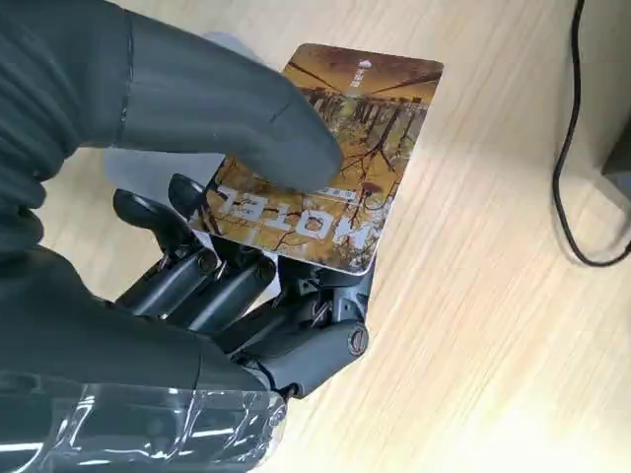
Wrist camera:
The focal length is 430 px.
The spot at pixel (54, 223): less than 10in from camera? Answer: Yes.
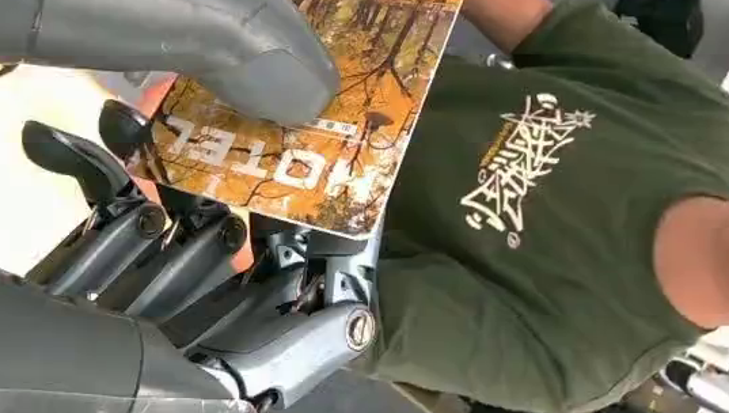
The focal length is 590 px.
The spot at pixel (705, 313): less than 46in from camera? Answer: Yes.
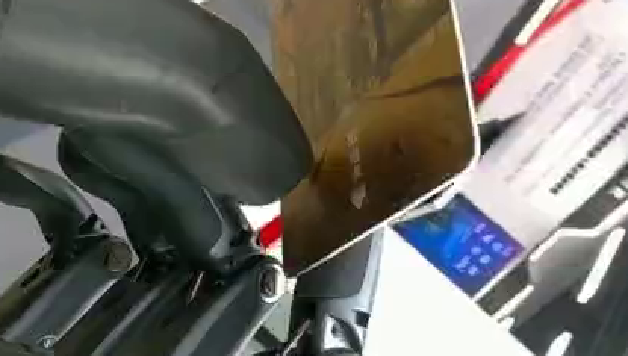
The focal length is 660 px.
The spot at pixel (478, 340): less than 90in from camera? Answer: No.
